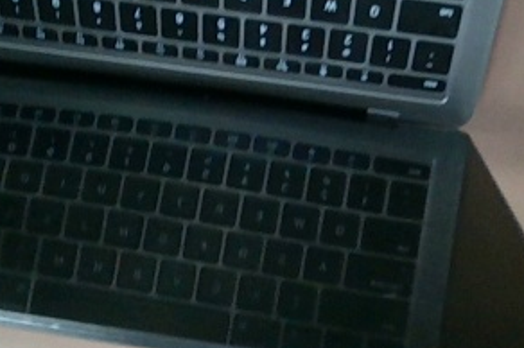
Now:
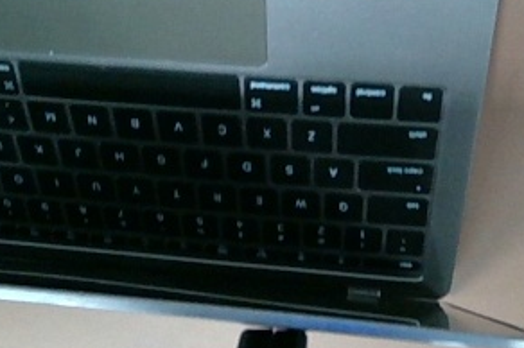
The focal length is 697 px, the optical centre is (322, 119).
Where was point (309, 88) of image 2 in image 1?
out of view
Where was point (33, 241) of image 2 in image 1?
[37, 44]
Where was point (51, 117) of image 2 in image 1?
out of view
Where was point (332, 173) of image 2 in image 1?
out of view
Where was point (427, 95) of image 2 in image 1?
out of view
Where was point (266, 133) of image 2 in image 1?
out of view
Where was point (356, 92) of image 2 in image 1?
out of view
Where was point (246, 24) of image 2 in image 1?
out of view
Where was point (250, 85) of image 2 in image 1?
out of view
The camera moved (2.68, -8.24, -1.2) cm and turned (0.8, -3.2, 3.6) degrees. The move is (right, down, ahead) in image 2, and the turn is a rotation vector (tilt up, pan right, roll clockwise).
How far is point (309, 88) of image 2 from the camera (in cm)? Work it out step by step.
Match in image 1: out of view, so can't triangulate
Estimated depth ≈ 27.7 cm
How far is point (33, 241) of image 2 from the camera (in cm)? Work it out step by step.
Match in image 1: (37, 44)
Lens distortion: small
Without the rotation = (37, 44) rotated by (-0.8, 3.2, -3.6) degrees = (78, 72)
Parallax in y = 72 − 241 = -169 px
Pixels from centre = 72 − 119 = -47 px
Depth = (focal length × move down − pixels from centre × move ahead) / parallax = (697 × (-8.24) − (-47) × (-1.2)) / (-169) = (-5743.28 − 56.4) / (-169) = -5799.68 / (-169) = 34.3 cm
